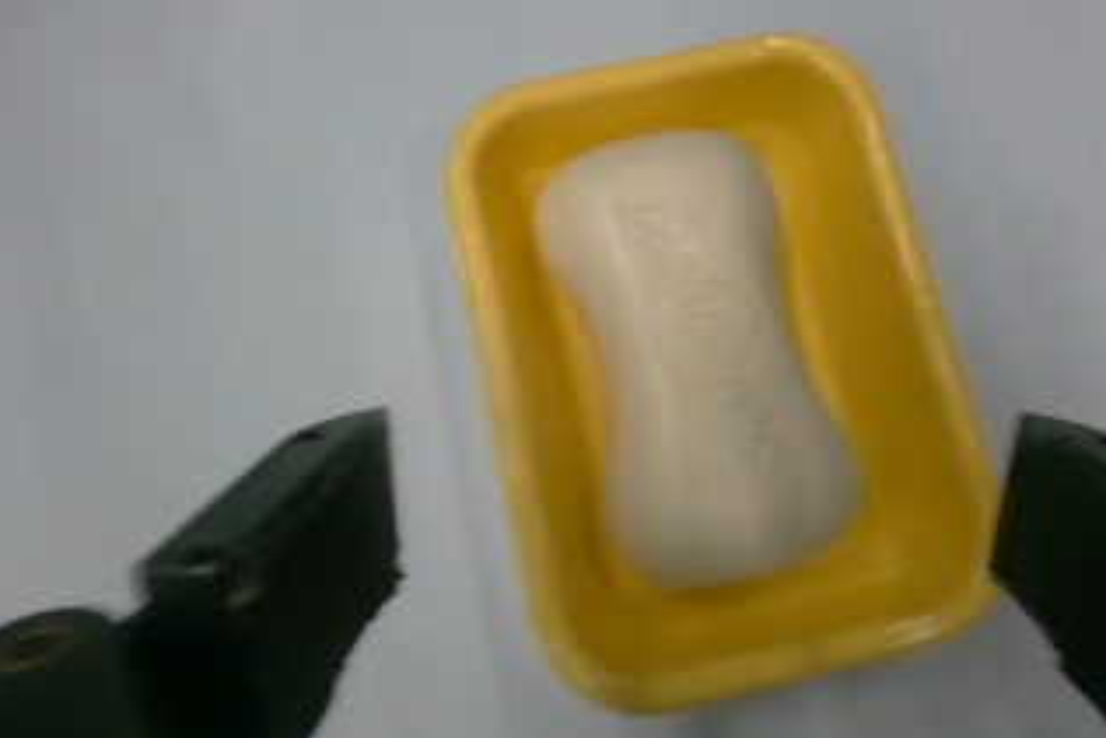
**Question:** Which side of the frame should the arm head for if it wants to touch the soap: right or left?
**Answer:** right

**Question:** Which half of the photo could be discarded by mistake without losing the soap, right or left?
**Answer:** left

